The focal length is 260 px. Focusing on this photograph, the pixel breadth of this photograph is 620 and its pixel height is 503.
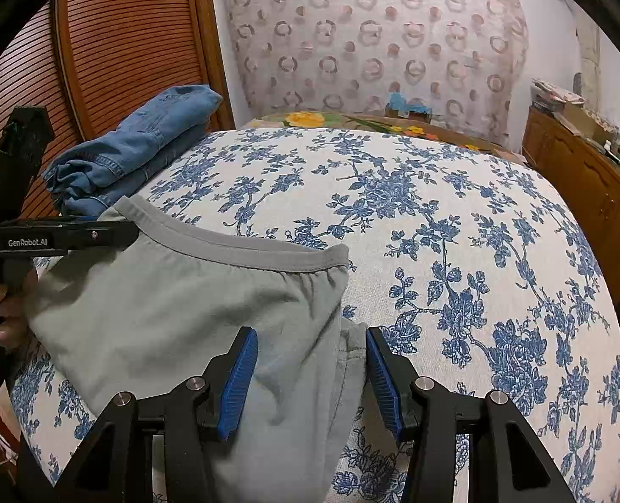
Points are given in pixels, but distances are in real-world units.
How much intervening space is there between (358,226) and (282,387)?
0.454 feet

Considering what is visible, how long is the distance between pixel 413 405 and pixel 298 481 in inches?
2.62

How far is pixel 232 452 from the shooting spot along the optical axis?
0.086 meters

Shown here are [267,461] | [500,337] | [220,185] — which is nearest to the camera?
[267,461]

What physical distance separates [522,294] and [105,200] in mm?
446

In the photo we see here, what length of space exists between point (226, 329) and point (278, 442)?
0.068 metres

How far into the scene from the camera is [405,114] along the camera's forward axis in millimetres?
1559

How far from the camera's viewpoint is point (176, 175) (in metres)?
0.320

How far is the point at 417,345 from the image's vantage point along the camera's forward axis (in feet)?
0.435

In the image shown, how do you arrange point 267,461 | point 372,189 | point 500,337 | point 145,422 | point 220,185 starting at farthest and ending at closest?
point 220,185
point 372,189
point 500,337
point 267,461
point 145,422

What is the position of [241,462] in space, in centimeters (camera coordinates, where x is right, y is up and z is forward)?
(-3.0, -9.1, 8.4)

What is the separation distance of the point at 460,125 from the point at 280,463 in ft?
7.083

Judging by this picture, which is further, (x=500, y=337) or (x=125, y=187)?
(x=125, y=187)

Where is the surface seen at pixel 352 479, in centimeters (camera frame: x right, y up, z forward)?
(1.9, -10.4, 8.6)

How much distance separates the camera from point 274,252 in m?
0.163

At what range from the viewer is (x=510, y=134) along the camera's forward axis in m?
1.446

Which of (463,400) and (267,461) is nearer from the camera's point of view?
(463,400)

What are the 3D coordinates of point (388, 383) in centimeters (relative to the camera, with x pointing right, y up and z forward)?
(2.7, -4.4, 7.8)

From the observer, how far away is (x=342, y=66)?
1.600 metres

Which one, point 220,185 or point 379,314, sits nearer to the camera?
point 379,314

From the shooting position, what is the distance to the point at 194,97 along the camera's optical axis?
0.351 m

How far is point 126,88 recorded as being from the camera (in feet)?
2.071

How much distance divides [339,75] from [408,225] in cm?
196.7
